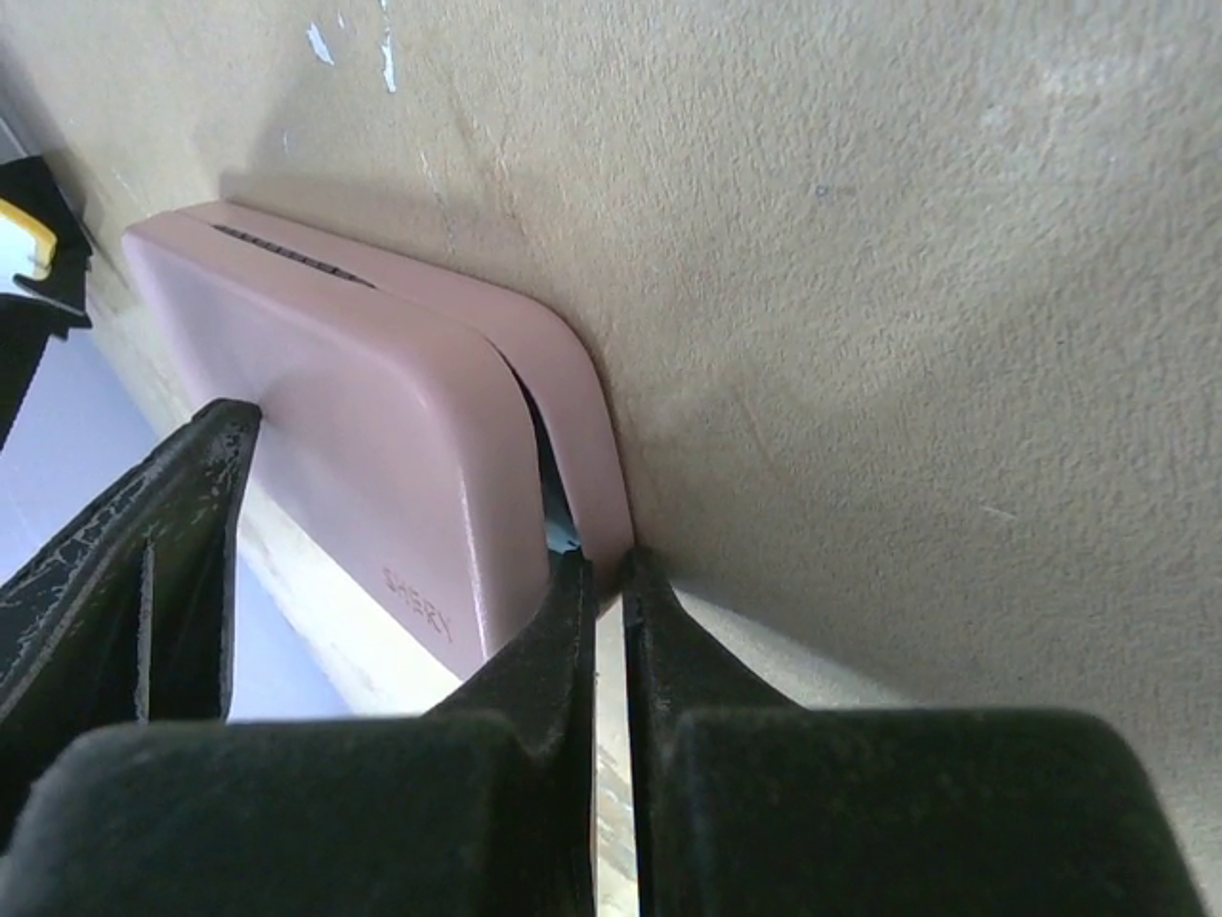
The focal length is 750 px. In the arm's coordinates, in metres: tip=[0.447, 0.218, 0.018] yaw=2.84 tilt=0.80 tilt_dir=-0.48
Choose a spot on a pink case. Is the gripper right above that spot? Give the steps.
Pink case: pixel (379, 362)
Going straight down, the gripper lands at: (629, 539)
Error right in the picture ≈ -0.022 m
Error up in the picture ≈ 0.049 m
Picture right, in the arm's axes = (cos(yaw), sin(yaw)) = (cos(2.84), sin(2.84)) = (-0.955, 0.297)
Picture up, in the arm's axes = (-sin(yaw), cos(yaw)) = (-0.297, -0.955)
Move = error right × picture right + error up × picture up = -0.022 × (-0.955, 0.297) + 0.049 × (-0.297, -0.955) = (0.006, -0.053) m
Target = tip + move = (0.447, 0.218) + (0.006, -0.053) = (0.453, 0.165) m
Distance to move = √(0.006² + (-0.053)²) = 0.053 m
Lined up (within 0.02 m)? 0.053 ≥ 0.02, so no
